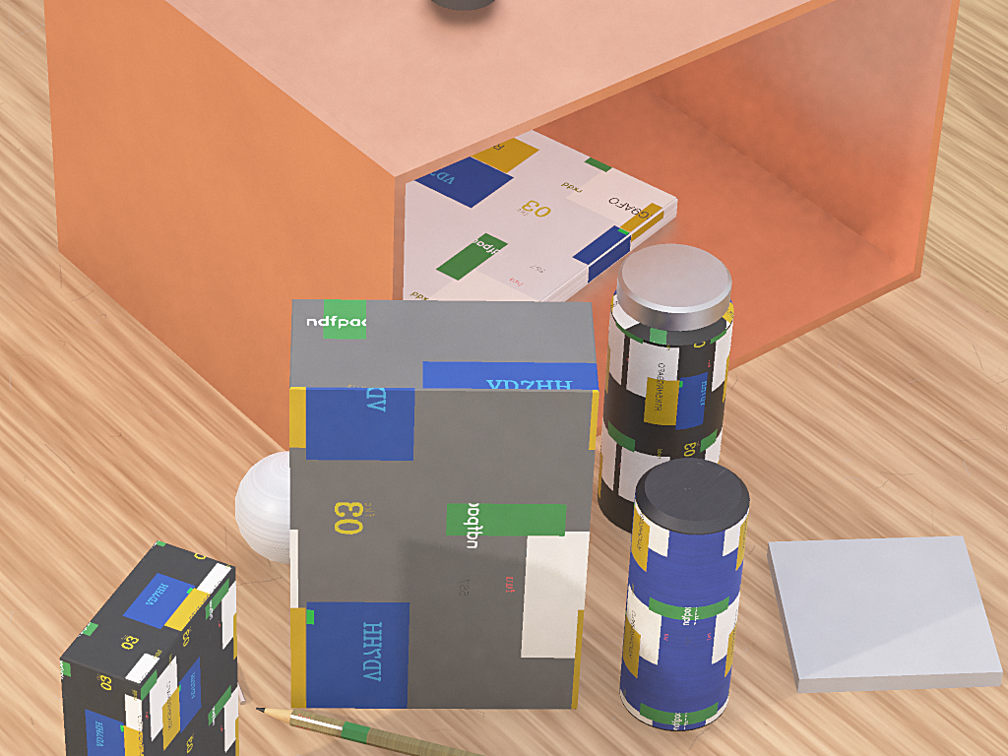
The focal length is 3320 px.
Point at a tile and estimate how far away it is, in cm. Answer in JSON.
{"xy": [882, 614], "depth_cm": 165.4}
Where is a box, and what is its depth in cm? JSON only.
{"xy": [439, 502], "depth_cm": 152.1}
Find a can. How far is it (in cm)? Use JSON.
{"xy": [683, 594], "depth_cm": 153.7}
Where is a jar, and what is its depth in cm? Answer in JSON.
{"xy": [662, 368], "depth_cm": 163.0}
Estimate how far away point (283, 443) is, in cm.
175.1
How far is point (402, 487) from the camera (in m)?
1.515
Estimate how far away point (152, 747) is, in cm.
139.4
